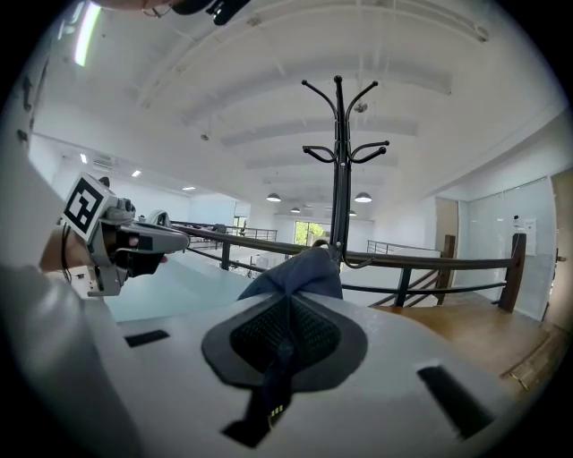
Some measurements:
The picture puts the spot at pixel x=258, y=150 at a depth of 4.31m.
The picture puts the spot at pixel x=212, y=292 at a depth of 0.72m.
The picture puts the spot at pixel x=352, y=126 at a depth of 2.67m.
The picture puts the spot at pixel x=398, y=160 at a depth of 3.36m.
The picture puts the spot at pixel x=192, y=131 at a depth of 3.05m.
